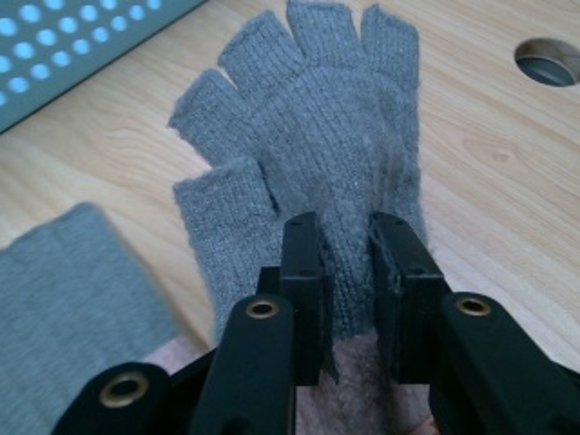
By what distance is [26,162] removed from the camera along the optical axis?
0.250 m

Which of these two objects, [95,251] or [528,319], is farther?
[95,251]

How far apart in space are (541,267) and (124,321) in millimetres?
213

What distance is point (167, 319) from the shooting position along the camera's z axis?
19.6cm

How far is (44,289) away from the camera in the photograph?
208mm

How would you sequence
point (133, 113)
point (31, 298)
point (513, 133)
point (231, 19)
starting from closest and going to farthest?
point (31, 298)
point (513, 133)
point (133, 113)
point (231, 19)

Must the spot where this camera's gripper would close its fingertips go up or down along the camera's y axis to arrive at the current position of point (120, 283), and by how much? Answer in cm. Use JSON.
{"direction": "down", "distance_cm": 2.8}

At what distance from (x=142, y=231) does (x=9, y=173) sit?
3.88 inches

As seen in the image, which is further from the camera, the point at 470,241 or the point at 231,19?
the point at 231,19

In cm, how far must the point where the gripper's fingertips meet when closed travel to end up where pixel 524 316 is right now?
13.1

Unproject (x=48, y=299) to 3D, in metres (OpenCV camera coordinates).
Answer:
(-0.122, 0.042, 0.205)

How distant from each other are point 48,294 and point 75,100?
13.8 centimetres

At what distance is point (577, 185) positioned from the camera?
21.8cm

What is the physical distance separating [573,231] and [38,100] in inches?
13.16

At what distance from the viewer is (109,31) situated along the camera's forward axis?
0.893 ft

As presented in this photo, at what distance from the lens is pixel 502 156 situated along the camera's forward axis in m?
0.230

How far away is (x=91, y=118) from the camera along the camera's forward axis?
0.264 metres

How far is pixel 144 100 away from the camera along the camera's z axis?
269mm

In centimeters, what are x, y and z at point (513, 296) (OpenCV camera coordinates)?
(11.2, 3.9, 19.1)

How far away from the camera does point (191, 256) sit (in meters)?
0.212

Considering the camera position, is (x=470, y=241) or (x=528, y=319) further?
(x=470, y=241)

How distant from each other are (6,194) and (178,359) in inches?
5.86

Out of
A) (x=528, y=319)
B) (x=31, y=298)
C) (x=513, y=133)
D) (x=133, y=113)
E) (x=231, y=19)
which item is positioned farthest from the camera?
(x=231, y=19)

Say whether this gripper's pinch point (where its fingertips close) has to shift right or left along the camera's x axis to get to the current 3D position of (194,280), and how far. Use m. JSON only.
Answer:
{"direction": "left", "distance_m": 0.063}

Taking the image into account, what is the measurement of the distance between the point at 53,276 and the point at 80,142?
0.090m

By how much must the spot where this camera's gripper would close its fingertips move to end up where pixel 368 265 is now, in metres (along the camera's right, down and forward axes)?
(0.004, 0.004, -0.023)

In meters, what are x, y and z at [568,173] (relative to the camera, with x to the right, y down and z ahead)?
(0.164, -0.026, 0.222)
